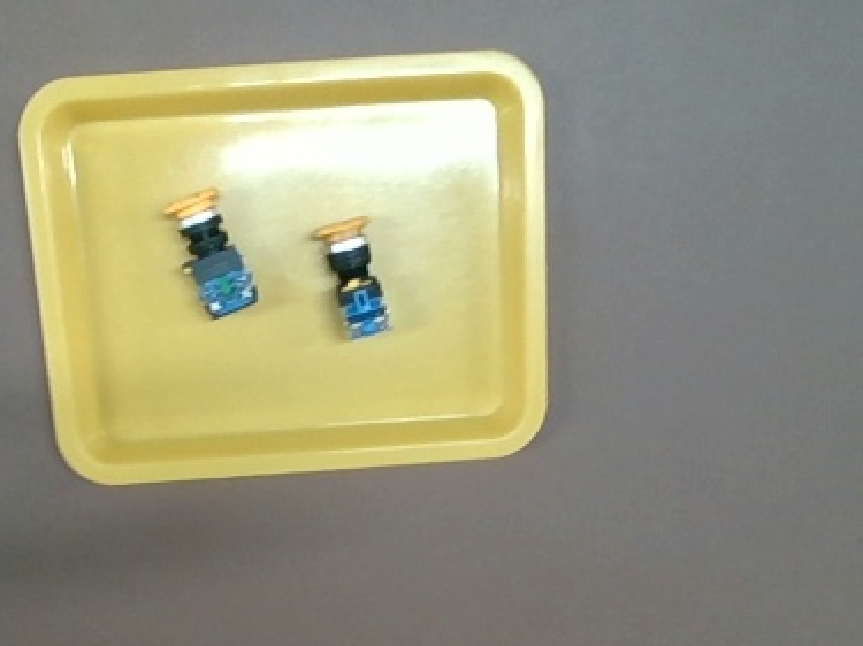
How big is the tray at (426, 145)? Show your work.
True size ≈ 33.2 cm
Edge pixels: (38, 284), (543, 250)
Size in the image = √((543 - 38)² + (284 - 250)²) = 506 px
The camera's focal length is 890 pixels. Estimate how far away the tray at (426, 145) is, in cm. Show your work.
Depth = focal length · true size / size in the image = 890 · 33.2 / 506 = 58.4 cm
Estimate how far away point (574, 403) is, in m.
0.63
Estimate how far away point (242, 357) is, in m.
0.62
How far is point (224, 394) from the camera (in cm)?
62.6
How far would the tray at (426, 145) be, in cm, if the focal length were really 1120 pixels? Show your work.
Depth = focal length · true size / size in the image = 1120 · 33.2 / 506 = 73.5 cm
